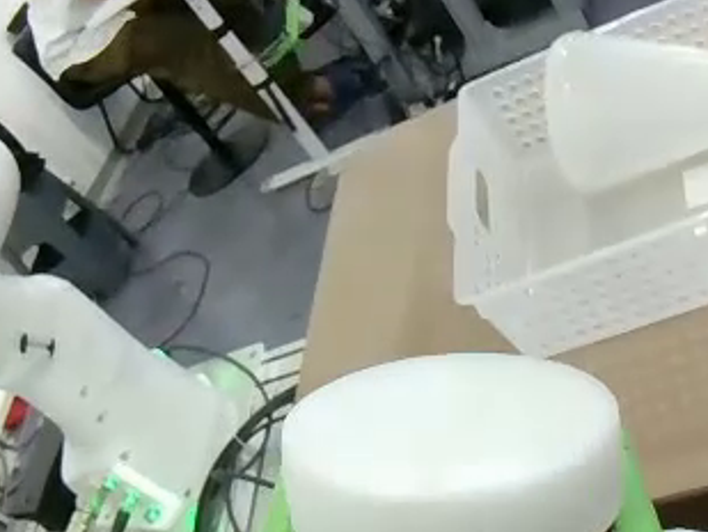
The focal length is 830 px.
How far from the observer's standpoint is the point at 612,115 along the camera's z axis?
1.528 feet

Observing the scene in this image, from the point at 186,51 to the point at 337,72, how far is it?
0.582 m

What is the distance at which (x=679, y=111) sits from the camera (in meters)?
0.456

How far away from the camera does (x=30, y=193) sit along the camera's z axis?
111.52 inches

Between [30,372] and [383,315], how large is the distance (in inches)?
12.55

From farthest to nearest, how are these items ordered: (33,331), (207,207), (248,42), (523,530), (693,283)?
(207,207)
(248,42)
(33,331)
(693,283)
(523,530)

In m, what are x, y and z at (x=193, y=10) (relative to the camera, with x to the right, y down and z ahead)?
(-0.509, -0.792, 2.480)

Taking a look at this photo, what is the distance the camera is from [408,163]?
0.691 metres

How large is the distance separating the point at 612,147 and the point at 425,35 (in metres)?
2.135

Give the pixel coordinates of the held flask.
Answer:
(447, 491)

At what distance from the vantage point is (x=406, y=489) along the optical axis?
10.8 cm

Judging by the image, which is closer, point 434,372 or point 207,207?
point 434,372

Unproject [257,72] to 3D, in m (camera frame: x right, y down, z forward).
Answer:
(-0.300, -0.589, 2.484)

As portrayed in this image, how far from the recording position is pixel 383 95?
270.8cm

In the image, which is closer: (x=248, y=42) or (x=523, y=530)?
(x=523, y=530)

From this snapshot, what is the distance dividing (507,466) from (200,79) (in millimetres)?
2528

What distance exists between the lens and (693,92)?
0.450m

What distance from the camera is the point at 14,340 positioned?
2.142 feet
